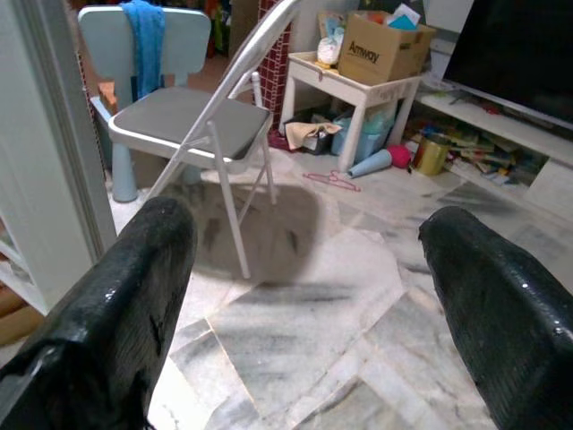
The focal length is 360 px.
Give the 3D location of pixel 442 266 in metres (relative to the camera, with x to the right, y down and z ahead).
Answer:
(0.039, 0.014, 0.091)

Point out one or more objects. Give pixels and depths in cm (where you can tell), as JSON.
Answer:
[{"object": "grey folding chair", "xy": [192, 125]}, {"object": "cardboard box", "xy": [381, 49]}, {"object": "blue cloth", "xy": [145, 40], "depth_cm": 99.6}, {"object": "small light blue chair", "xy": [116, 35], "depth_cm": 97.3}, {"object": "little white table", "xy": [358, 90], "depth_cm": 146.0}]

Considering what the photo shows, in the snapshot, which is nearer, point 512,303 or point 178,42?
point 512,303

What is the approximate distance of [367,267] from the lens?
117.9 centimetres

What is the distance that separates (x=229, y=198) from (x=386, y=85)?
95.3 centimetres

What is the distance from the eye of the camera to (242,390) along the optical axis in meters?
0.827

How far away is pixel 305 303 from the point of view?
1032 mm

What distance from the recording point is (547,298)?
0.061 m

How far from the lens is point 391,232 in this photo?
52.87 inches

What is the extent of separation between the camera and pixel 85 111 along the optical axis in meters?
0.440

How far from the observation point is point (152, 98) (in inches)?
41.37

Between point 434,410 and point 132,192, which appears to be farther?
point 132,192

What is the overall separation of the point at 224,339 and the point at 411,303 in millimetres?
554

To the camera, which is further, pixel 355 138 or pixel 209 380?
pixel 355 138

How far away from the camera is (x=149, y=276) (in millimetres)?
68

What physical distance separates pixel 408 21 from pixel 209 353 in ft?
4.954

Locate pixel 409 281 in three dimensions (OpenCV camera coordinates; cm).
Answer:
(38.7, 22.3, 115.1)

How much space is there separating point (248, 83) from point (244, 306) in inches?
27.33
